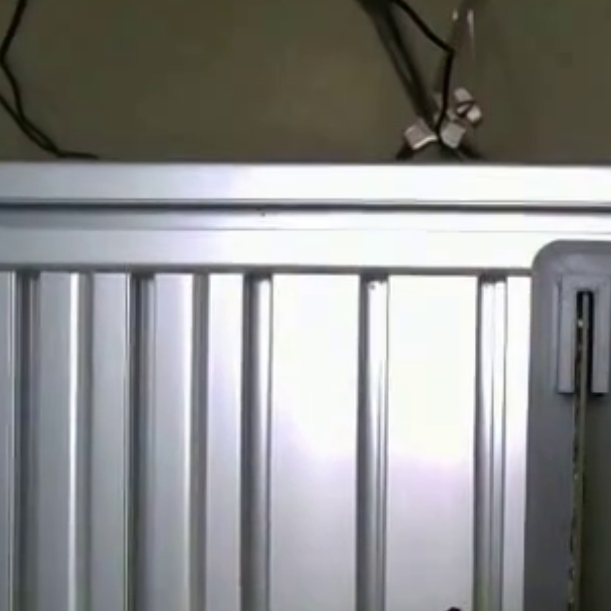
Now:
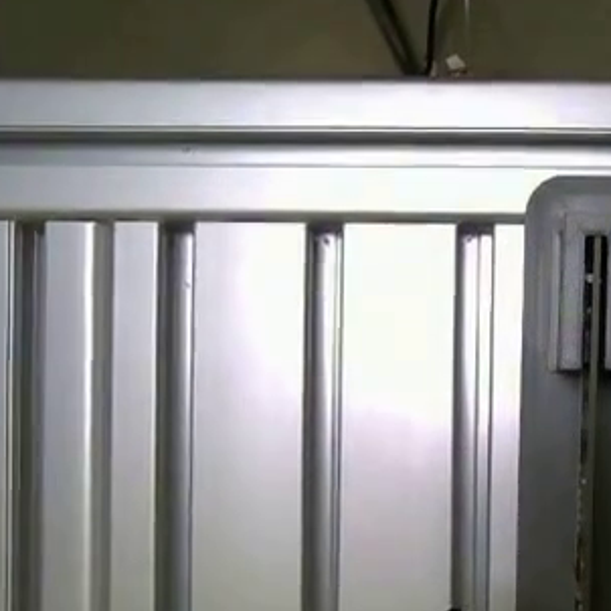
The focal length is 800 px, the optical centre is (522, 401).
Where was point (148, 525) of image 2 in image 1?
[235, 513]
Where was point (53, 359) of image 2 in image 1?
[159, 382]
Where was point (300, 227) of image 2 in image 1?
[355, 277]
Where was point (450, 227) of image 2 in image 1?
[472, 278]
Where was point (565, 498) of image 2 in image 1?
[562, 490]
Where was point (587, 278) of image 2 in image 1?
[578, 323]
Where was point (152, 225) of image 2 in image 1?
[239, 276]
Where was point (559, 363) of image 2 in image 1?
[557, 387]
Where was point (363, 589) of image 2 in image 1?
[404, 563]
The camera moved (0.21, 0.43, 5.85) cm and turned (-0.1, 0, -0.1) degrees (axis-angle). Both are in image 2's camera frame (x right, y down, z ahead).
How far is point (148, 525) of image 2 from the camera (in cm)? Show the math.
Match in image 1: (235, 513)
Lens distortion: small
With the camera's turn undone = (235, 513) rotated by (0.1, 0, 0.1) degrees = (235, 511)
Shift in x = 235 - 148 = 87 px
Pixels from centre = 235 - 522 = -287 px
Depth = (focal length * move right - pixels from centre * move ahead) / shift = (800 * 0.21 - (-287) * 5.85) / 87 = (168 - (-1678.95)) / 87 = 1846.95 / 87 = 21.2 cm
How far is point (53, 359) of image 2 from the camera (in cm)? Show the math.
Match in image 1: (159, 382)
Lens distortion: small
With the camera's turn undone = (159, 382) rotated by (0.1, 0, 0.1) degrees = (159, 380)
Shift in x = 159 - 53 = 106 px
Pixels from centre = 159 - 522 = -363 px
Depth = (focal length * move right - pixels from centre * move ahead) / shift = (800 * 0.21 - (-363) * 5.85) / 106 = (168 - (-2123.55)) / 106 = 2291.55 / 106 = 21.6 cm
